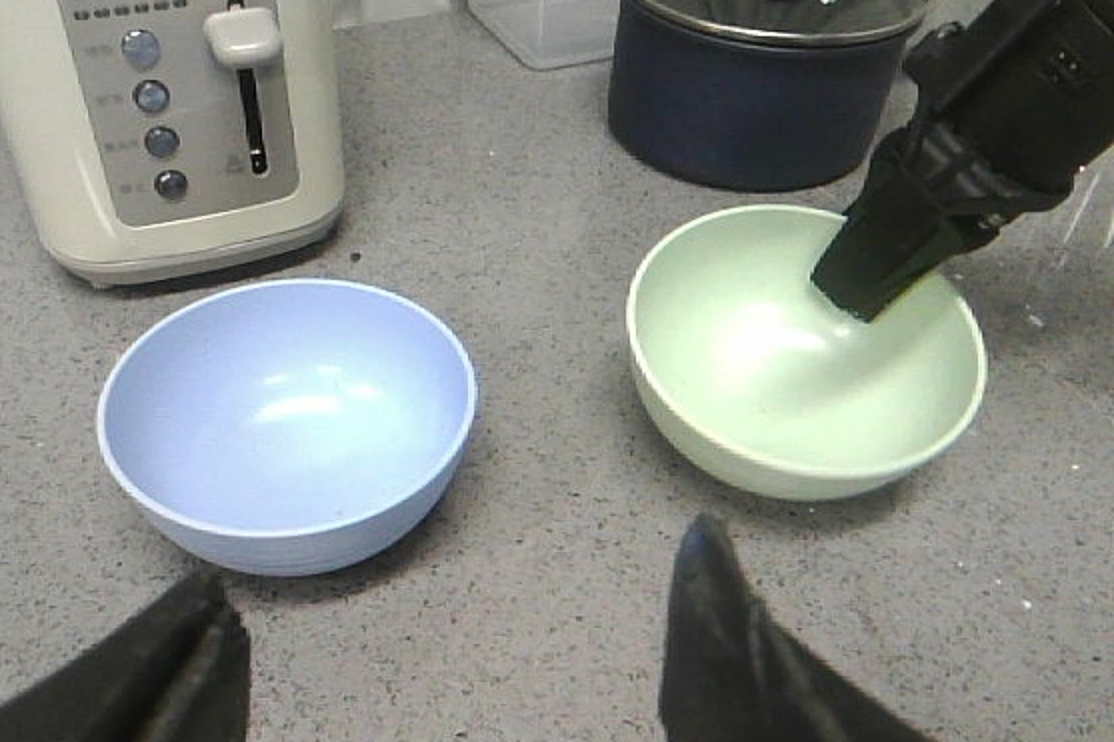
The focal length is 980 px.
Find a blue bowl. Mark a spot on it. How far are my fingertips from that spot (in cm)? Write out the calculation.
Where the fingertips would meet: pixel (471, 708), depth ≈ 11.6 cm
Blue bowl: pixel (285, 423), depth ≈ 40.3 cm
Ahead = object depth - fingertip depth = 40.3 - 11.6 = 28.7 cm
Right of the fingertips ≈ -7.7 cm
Down from the fingertips ≈ -3.5 cm
Distance = sqrt(ahead^2 + right^2 + down^2) = sqrt(28.7^2 + (-7.7)^2 + (-3.5)^2) = 29.9 cm
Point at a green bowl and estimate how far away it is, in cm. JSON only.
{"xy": [801, 403], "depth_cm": 42.7}
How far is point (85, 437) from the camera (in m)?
0.412
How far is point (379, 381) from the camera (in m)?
0.406
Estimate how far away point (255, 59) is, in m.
0.386
